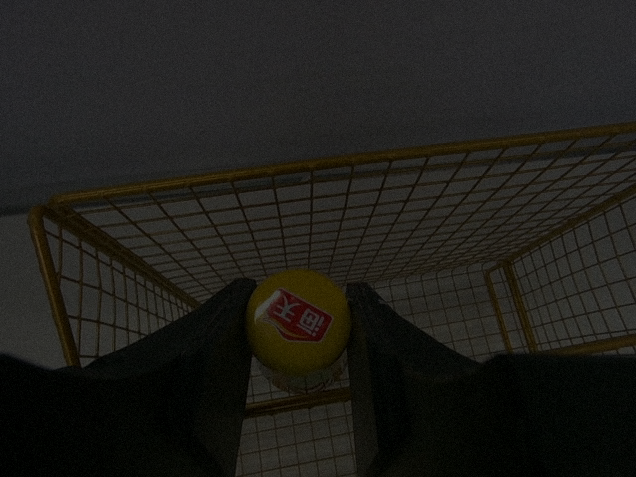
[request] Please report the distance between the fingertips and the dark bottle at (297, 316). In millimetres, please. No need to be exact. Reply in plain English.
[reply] Distance from the fingertips to the dark bottle at (297, 316): 34 millimetres.
